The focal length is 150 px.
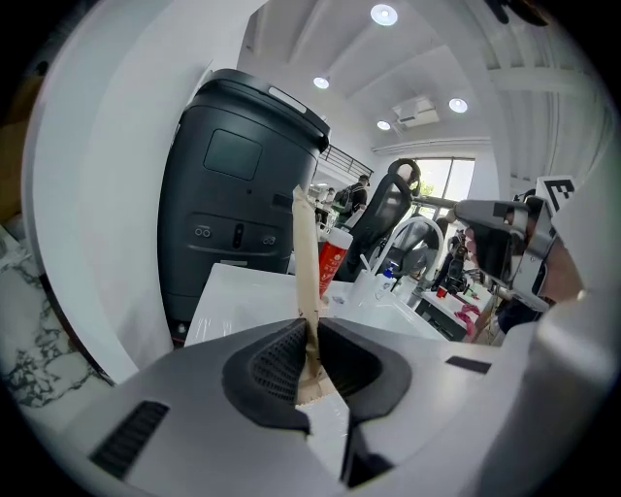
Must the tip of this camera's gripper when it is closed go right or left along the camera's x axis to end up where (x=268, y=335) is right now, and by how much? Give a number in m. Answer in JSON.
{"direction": "left", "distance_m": 0.032}

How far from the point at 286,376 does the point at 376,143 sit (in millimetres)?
7151

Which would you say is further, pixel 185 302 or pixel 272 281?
pixel 185 302

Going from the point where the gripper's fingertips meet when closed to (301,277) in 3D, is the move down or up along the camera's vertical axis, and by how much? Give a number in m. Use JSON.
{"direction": "up", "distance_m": 0.031}

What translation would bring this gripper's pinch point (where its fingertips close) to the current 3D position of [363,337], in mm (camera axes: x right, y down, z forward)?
(22, -3, -37)

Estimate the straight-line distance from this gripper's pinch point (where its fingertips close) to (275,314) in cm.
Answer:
23.8

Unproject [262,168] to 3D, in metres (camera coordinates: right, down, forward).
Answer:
(-0.150, -0.252, 0.418)

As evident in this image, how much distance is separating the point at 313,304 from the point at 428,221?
1.546 ft

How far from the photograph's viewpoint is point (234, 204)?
417 mm

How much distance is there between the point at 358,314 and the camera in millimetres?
453

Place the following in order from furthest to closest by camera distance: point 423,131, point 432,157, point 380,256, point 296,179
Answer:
point 432,157, point 423,131, point 296,179, point 380,256

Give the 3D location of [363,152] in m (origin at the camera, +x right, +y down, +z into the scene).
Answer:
(2.160, -3.863, 5.145)

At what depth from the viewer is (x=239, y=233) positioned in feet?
1.526

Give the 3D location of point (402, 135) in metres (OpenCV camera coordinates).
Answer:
(3.370, -4.130, 4.054)

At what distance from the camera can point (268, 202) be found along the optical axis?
47.9 cm

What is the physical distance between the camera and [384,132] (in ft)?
14.948

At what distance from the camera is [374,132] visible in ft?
15.420

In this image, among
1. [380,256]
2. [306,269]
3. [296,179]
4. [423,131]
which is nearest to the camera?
[306,269]

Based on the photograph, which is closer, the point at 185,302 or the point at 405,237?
the point at 185,302

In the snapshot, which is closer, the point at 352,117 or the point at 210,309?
the point at 210,309

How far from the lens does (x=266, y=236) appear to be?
0.531m

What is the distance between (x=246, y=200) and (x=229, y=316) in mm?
344

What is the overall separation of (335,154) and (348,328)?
6188mm

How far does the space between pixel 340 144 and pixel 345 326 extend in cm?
625.0

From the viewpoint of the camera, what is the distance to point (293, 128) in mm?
412

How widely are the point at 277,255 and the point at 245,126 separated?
0.474 m

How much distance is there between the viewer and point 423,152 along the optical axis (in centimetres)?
376.5
